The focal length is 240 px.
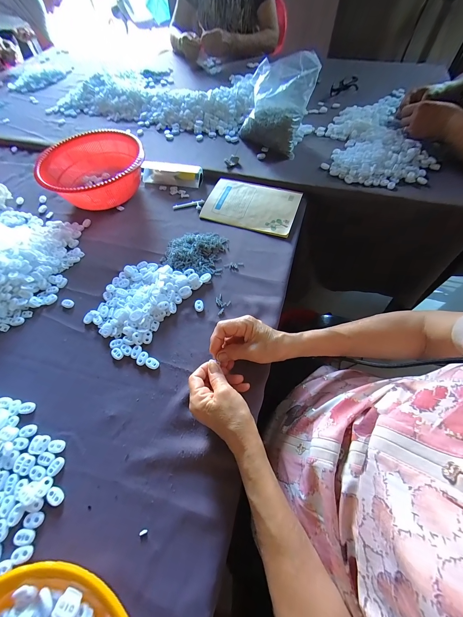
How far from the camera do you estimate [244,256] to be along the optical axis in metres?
0.488

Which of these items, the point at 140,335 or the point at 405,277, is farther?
the point at 405,277

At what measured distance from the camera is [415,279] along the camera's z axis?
0.730 meters

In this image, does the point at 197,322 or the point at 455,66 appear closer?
the point at 197,322

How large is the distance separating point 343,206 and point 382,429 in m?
0.552

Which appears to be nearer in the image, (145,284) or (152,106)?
(145,284)

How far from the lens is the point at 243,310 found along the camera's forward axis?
422mm

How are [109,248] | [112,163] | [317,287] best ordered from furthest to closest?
1. [317,287]
2. [112,163]
3. [109,248]

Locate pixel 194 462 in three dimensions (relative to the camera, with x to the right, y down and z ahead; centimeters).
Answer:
(-4.8, 20.0, 30.7)

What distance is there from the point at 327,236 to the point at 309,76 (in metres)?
0.388

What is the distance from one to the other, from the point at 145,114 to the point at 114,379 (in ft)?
2.875

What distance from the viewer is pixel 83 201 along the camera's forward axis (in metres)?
0.564

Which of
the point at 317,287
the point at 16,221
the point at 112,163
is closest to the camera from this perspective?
the point at 16,221

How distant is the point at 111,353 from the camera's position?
390 mm

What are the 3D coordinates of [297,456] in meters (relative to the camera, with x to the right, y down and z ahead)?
(0.082, 0.184, 0.294)

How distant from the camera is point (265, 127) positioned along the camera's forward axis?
61.9 cm

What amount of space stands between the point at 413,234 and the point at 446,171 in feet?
0.507

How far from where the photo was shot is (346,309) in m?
0.893

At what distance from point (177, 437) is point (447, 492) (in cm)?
28.1

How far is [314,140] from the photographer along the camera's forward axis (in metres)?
0.678

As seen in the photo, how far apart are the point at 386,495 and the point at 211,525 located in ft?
0.664

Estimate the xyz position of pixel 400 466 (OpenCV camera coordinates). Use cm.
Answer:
(13.7, 12.9, 19.2)

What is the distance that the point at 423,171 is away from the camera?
57.0 centimetres
